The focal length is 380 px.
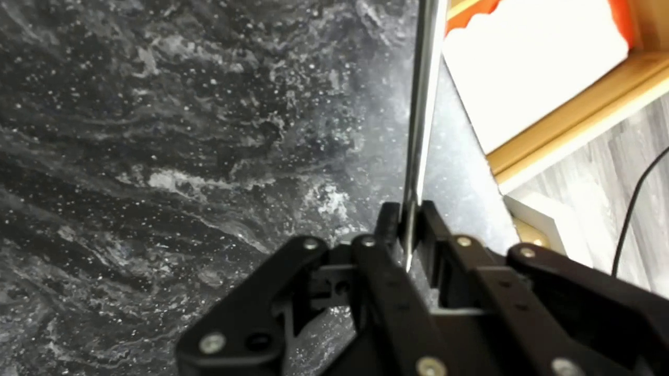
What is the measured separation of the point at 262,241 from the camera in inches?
9.26

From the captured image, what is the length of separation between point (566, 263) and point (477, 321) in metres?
0.042

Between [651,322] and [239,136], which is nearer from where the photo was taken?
[651,322]

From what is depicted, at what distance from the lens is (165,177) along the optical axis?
21.3cm

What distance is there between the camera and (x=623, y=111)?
359mm

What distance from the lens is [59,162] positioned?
7.86 inches

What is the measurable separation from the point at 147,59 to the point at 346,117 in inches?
4.25

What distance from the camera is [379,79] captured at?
22.1 centimetres

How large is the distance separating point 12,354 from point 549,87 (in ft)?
1.580

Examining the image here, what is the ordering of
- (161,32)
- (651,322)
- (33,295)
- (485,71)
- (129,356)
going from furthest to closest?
1. (485,71)
2. (129,356)
3. (33,295)
4. (161,32)
5. (651,322)

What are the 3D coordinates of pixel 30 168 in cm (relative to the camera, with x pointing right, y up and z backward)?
(-15.8, 1.0, -19.8)

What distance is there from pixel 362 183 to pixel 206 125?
0.317 ft

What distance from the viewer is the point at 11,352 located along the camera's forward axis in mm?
223

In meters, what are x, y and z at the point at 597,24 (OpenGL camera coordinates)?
(0.262, 0.166, -0.386)

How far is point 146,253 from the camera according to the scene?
0.730ft

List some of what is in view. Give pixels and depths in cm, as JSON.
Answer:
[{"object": "knife", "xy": [423, 105], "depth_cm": 13.5}]

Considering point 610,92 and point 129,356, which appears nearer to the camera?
point 129,356

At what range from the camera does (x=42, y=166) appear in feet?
0.651
